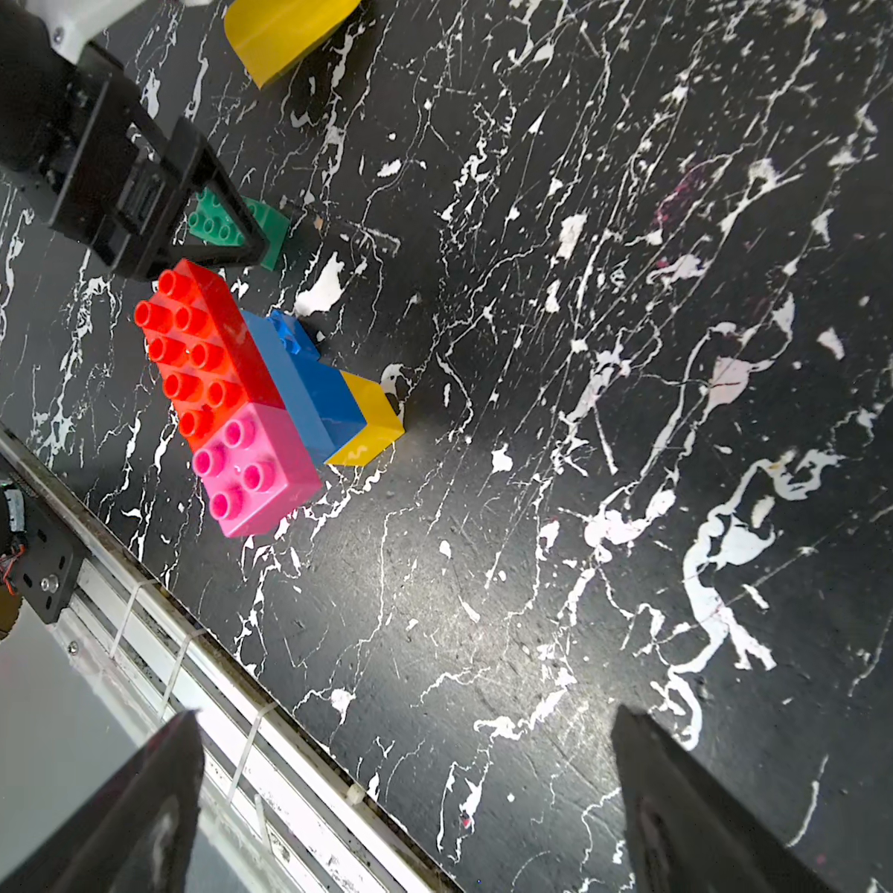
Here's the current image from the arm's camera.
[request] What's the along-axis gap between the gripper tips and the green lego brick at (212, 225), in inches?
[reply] 8.4 in along the approach axis.
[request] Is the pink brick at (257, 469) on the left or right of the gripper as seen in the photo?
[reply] Looks like left.
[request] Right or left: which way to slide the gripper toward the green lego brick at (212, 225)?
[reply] Left, that's it.
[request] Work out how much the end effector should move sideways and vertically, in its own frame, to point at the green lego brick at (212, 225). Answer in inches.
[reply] Shift 4.1 in to the left and 2.8 in up.
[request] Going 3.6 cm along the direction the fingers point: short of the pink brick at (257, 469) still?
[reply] Yes.
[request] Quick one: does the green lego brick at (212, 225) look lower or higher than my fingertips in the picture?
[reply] The green lego brick at (212, 225) is higher in the picture.
